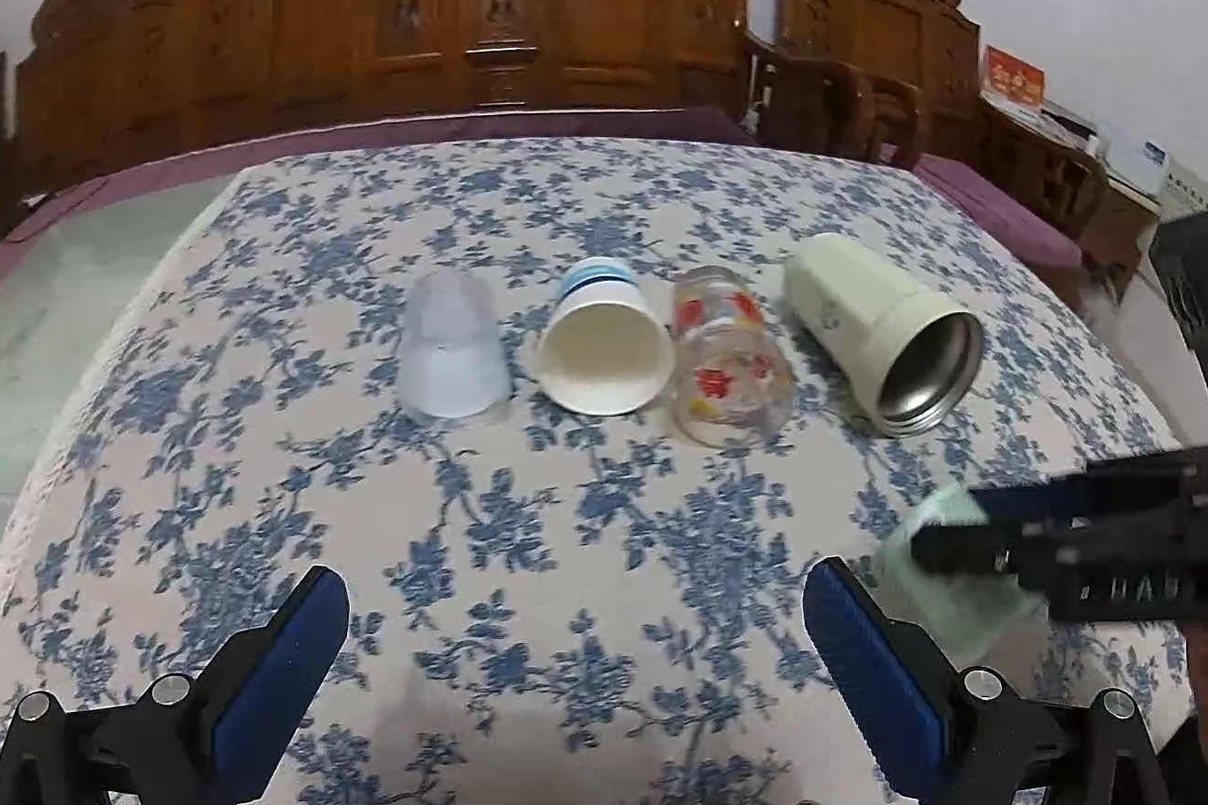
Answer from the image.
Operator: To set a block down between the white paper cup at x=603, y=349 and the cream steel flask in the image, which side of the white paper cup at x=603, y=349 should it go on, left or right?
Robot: Right
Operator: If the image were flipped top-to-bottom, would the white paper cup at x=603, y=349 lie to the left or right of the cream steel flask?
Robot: Left
